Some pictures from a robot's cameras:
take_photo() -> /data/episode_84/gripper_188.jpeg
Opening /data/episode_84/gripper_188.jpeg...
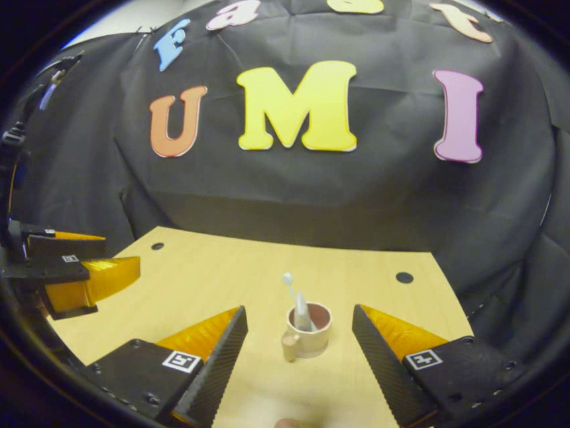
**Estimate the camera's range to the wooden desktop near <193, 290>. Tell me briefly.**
Roughly 489 mm.

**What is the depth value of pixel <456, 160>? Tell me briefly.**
427 mm.

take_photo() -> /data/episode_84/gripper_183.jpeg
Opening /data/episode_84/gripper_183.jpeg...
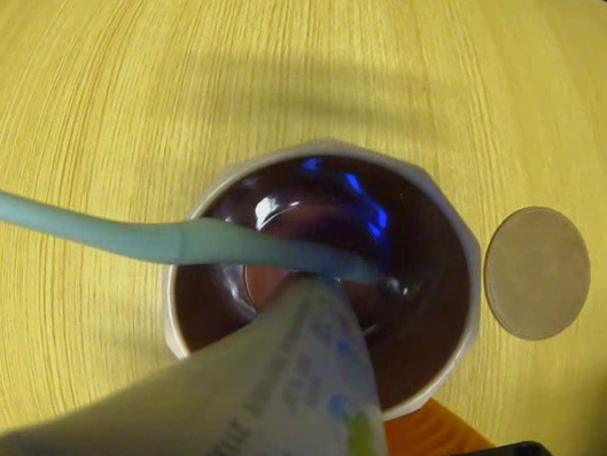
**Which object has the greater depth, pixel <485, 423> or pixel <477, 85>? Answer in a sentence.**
Pixel <477, 85> is farther.

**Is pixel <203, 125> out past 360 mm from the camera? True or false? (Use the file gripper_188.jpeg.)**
True.

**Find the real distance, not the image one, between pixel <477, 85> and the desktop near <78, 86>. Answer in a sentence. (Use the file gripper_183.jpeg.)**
The distance is about 339 mm.

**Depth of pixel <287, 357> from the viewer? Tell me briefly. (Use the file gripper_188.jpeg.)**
Around 291 mm.

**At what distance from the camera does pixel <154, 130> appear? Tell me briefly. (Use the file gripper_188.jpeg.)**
Looks like 721 mm.

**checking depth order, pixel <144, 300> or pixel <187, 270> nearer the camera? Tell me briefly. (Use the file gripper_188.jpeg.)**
Looks like pixel <144, 300>.

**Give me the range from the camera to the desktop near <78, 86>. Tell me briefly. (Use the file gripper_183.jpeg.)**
245 mm or so.

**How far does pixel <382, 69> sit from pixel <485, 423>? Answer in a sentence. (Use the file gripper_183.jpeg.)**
I get 331 mm.

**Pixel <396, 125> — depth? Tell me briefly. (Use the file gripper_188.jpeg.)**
Estimated at 459 mm.

